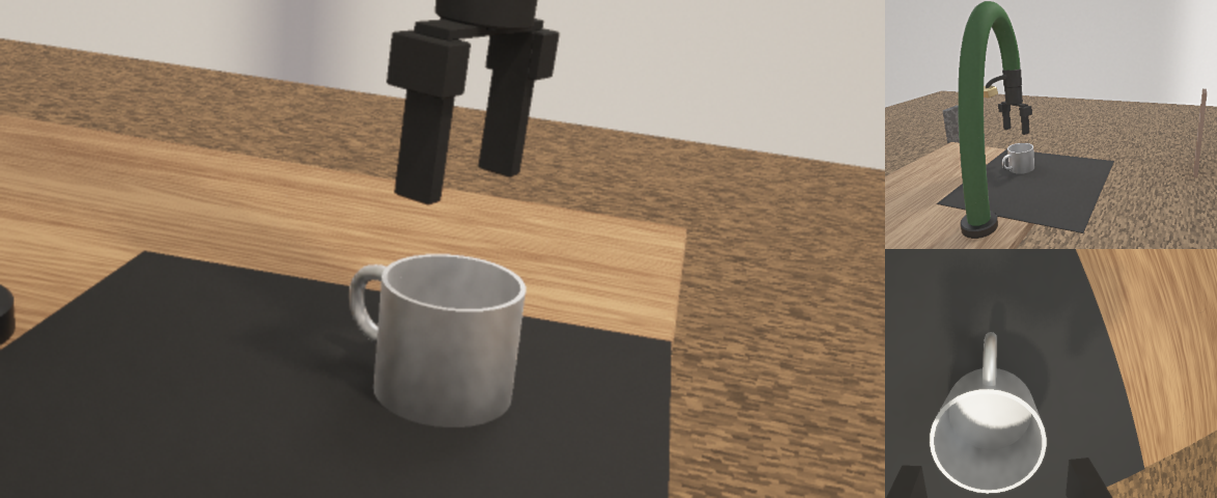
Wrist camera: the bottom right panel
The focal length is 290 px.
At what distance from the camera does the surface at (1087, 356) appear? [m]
0.284 m
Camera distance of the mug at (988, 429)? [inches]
11.0 in
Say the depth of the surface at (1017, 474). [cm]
22.9 cm
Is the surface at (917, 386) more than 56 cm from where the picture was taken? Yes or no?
No
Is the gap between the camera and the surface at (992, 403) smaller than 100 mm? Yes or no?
No
